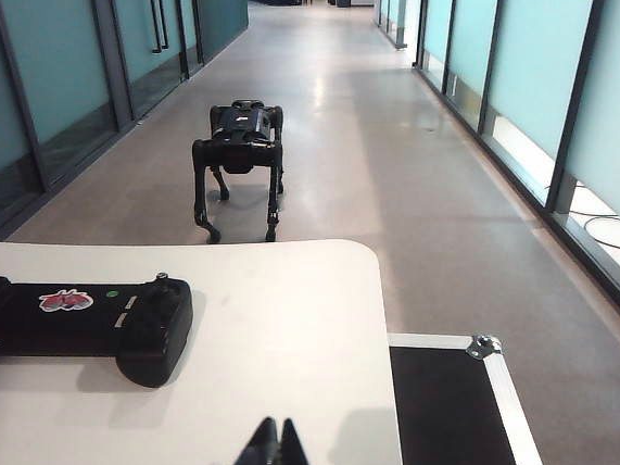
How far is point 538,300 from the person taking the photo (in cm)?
160.9

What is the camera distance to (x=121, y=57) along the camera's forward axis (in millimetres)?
3135

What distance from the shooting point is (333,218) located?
215.2cm

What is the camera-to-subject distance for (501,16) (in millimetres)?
2662

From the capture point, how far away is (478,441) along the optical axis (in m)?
0.562

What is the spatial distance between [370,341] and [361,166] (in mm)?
2307

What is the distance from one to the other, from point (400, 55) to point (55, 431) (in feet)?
18.548

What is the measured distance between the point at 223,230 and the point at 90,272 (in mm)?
1530

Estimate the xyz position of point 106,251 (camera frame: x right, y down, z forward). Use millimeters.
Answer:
(-233, 22, 577)

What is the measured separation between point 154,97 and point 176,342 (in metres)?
3.711

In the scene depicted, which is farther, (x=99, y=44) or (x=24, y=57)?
(x=99, y=44)

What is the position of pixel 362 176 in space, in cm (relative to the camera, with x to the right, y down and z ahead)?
(27.3, -29.3, 257.7)

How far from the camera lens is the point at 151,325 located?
1.320ft

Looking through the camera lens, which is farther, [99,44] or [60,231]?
[99,44]

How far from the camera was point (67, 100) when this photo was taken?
2536 mm

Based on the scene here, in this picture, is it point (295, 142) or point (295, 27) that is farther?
point (295, 27)

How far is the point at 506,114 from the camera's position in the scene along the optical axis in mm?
2587
